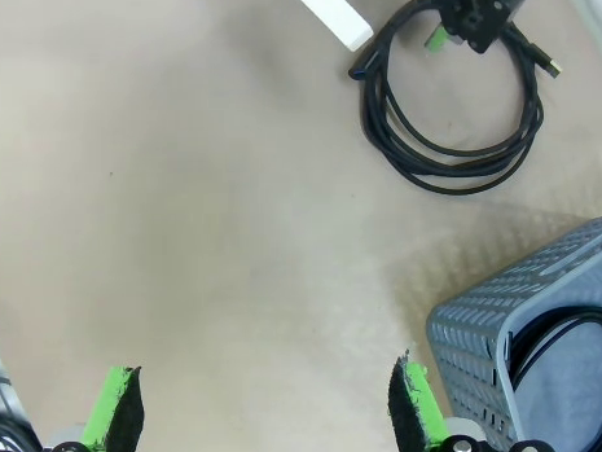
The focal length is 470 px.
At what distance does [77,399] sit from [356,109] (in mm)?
302

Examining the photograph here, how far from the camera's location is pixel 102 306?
1.023ft

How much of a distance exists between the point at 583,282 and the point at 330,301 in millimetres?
224

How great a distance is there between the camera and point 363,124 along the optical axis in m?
0.343

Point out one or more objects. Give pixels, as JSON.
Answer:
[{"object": "coiled cable", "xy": [575, 371]}]

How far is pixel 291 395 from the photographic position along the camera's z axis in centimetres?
32.2

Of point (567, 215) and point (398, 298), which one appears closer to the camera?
point (398, 298)

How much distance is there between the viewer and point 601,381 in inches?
13.74

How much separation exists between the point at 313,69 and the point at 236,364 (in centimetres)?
22.5

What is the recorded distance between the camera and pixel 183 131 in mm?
328

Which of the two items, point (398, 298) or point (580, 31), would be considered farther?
point (580, 31)

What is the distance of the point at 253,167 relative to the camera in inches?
13.05

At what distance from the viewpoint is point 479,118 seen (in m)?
0.355

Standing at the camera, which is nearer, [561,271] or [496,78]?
[561,271]

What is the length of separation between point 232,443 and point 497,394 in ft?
0.636

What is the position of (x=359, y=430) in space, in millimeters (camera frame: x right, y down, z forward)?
(45, 152, 326)

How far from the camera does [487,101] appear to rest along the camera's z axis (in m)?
0.357

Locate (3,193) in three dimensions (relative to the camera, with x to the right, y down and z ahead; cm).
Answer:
(-22.7, -2.7, 30.9)
